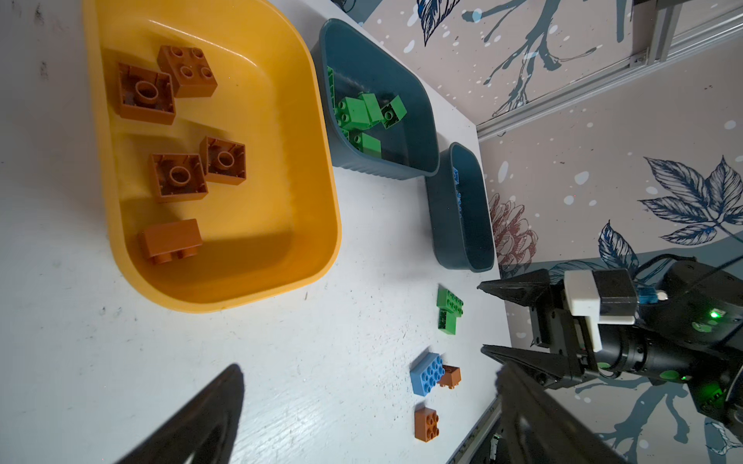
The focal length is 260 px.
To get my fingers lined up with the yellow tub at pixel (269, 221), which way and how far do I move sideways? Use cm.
10.1 centimeters to the left

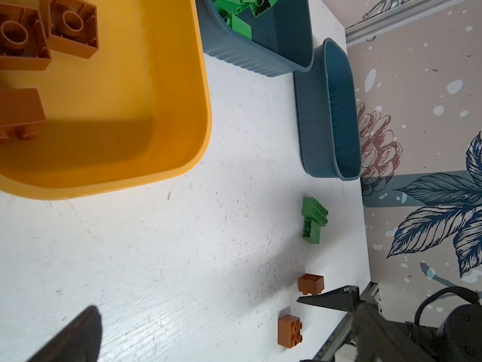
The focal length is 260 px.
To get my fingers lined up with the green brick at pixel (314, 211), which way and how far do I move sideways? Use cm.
16.0 centimeters to the right

